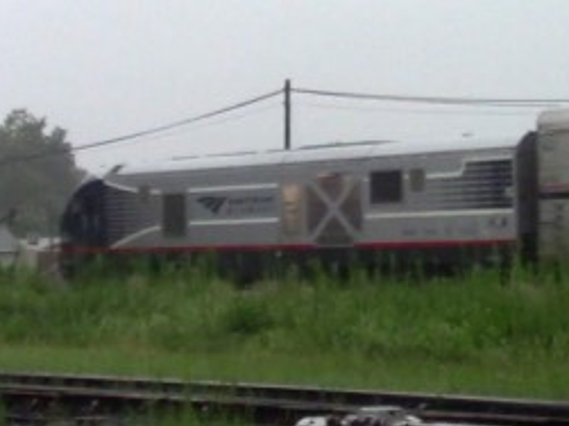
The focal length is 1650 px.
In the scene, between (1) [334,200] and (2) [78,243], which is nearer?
(1) [334,200]

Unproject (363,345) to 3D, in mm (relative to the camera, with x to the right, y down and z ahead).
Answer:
(985, 1647, 20480)

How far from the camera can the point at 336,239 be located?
32.3 metres

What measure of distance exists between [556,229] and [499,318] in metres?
8.77

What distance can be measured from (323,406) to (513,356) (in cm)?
636

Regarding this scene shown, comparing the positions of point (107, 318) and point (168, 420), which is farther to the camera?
point (107, 318)

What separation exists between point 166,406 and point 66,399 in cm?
195

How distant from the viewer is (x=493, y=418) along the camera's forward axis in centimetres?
1224

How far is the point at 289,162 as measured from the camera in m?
33.4

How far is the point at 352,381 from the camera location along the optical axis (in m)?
16.8

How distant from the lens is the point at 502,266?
2710 centimetres

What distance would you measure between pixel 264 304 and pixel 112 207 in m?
14.3

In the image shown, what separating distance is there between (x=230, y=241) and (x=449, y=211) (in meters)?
6.04

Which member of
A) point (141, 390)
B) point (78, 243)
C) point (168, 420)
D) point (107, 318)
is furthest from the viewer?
point (78, 243)

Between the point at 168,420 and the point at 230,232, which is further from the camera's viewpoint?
the point at 230,232

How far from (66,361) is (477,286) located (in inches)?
219

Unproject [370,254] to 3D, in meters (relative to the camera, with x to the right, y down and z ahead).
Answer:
(1.64, 0.80, 31.45)

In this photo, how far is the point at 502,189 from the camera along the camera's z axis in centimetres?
2949

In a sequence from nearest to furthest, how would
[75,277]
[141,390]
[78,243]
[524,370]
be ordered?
[141,390] < [524,370] < [75,277] < [78,243]

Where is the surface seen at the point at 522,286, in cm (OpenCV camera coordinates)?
(310, 96, 2133)

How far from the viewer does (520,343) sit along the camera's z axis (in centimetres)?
1967

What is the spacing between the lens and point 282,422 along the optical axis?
41.8 ft

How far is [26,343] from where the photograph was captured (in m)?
24.3
